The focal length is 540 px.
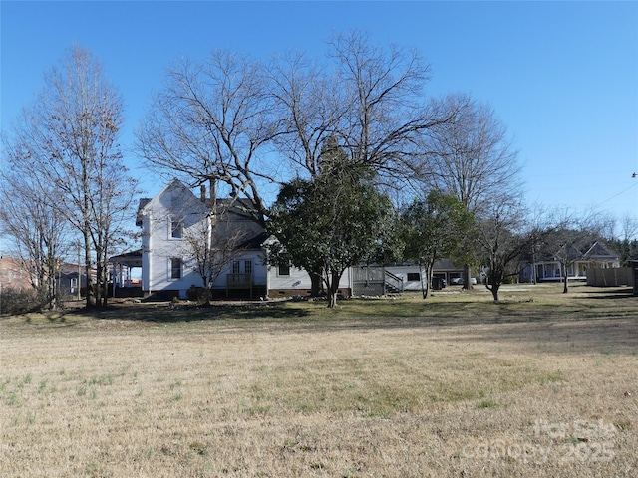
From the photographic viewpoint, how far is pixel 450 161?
3569cm

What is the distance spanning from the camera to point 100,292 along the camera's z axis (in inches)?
1137

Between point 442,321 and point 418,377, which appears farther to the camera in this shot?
point 442,321

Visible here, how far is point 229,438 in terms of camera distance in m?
5.46

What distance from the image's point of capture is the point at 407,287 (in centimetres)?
5209

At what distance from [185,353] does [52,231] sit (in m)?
18.4

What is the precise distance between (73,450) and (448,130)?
76.3 feet

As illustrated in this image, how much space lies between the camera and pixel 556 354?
413 inches

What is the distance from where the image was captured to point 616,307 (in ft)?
83.5

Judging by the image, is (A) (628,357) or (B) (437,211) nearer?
(A) (628,357)

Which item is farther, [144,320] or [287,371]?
[144,320]

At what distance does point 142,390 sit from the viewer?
775 cm

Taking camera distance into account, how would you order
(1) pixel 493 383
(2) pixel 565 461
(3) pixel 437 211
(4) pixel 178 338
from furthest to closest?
1. (3) pixel 437 211
2. (4) pixel 178 338
3. (1) pixel 493 383
4. (2) pixel 565 461

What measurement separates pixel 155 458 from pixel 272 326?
48.5ft

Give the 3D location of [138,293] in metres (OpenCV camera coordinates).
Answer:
(-12.85, 3.86, 38.00)

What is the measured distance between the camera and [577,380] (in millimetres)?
7809

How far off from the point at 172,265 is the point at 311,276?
1193 centimetres

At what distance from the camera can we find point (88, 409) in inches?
265

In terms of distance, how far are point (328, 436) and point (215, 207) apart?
19.4 metres

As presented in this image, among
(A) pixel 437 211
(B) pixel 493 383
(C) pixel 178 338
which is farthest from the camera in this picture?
(A) pixel 437 211

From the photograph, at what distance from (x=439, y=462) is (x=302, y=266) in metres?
19.2

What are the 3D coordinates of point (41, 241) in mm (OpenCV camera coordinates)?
(-13946, 125, 26875)

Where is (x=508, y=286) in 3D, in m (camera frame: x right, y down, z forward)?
(21.15, 5.27, 59.59)
